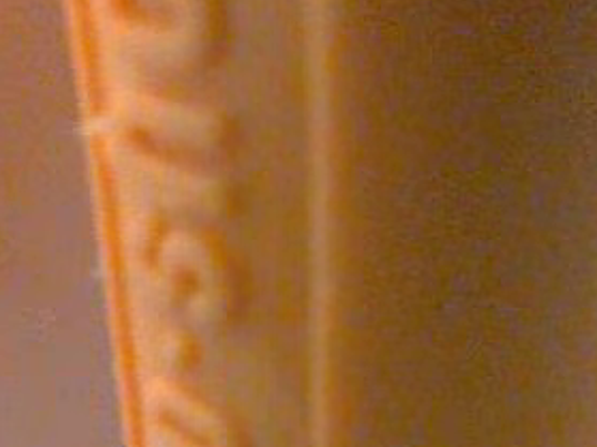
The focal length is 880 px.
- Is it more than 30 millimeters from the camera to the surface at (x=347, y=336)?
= Yes.
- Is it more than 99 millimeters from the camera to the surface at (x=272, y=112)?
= No.
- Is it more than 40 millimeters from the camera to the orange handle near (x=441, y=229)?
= Yes.
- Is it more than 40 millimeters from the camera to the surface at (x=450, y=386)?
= Yes.
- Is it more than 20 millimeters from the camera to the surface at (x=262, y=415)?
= Yes.
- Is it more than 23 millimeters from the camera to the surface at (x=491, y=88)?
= Yes.
